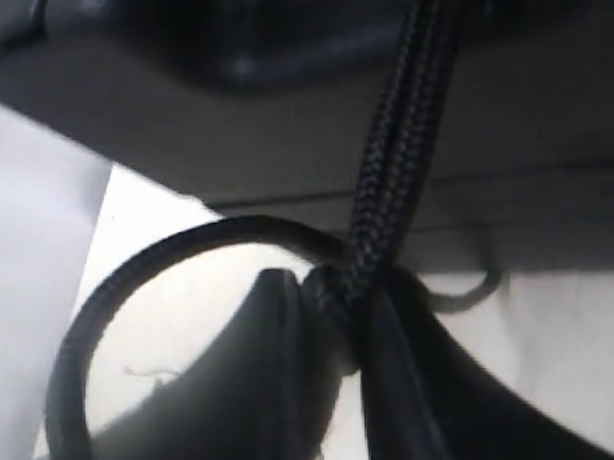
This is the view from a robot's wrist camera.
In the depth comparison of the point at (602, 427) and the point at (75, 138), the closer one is the point at (75, 138).
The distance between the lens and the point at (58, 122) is 21.1 cm.
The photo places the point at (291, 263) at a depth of 40.2 cm.
